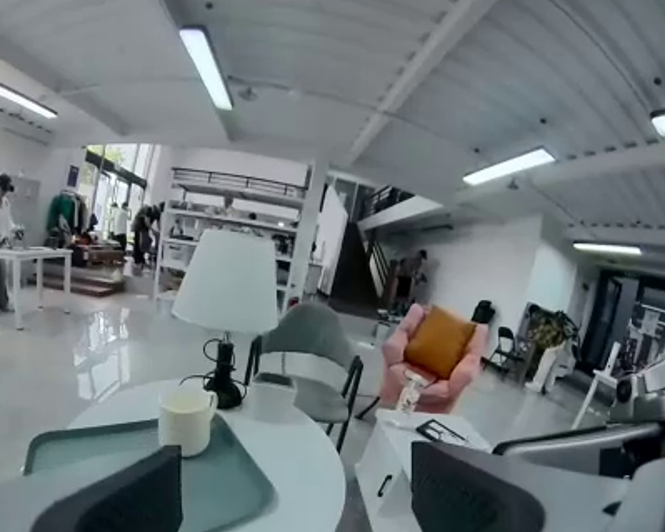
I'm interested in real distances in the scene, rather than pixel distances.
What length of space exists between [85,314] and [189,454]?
124.13 inches

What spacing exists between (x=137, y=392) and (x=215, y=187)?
3506 mm

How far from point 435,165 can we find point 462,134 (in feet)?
2.999

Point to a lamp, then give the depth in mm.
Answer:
(225,286), 397 mm

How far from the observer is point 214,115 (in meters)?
3.003

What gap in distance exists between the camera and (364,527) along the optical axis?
0.686m

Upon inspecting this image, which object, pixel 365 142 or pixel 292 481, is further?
pixel 365 142

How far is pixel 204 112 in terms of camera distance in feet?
9.619

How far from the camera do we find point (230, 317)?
1.270 ft

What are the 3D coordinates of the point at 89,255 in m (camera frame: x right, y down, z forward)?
(-4.195, -0.420, 3.304)

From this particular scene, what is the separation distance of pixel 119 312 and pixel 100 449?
122.82 inches

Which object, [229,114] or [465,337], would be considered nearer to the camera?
[465,337]

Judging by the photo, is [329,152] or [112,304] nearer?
[112,304]

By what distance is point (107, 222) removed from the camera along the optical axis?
3907 mm

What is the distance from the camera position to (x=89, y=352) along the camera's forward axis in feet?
4.602

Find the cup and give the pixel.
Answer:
[185,421]

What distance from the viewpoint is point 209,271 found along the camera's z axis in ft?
1.310

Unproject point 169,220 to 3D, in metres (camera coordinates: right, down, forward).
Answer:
(-2.275, -0.737, 3.199)

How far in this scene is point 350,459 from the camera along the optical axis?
1.128 meters
